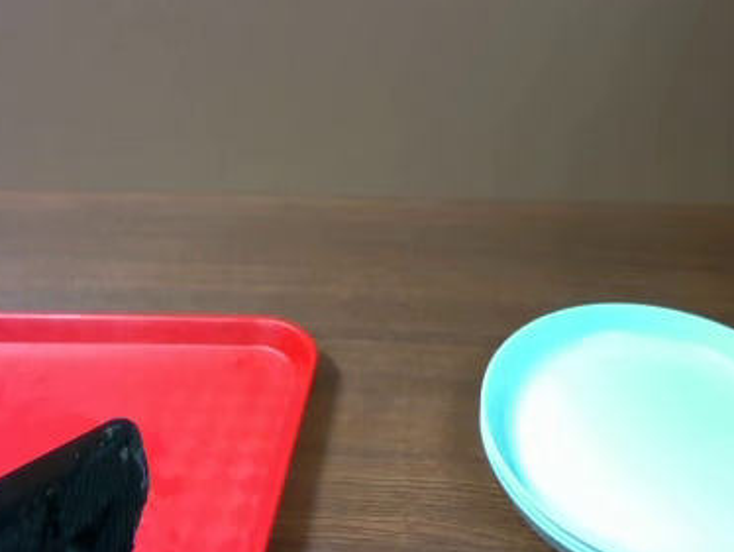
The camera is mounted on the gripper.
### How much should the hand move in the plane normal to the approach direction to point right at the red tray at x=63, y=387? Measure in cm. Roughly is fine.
23 centimeters to the left, 17 centimeters down

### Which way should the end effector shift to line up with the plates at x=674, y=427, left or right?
Right

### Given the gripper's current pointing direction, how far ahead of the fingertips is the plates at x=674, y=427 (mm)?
196 millimeters

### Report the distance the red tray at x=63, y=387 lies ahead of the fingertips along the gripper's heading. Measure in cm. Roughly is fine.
22 centimeters

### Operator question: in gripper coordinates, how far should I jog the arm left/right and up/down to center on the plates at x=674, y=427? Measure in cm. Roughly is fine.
12 centimeters to the right, 18 centimeters down

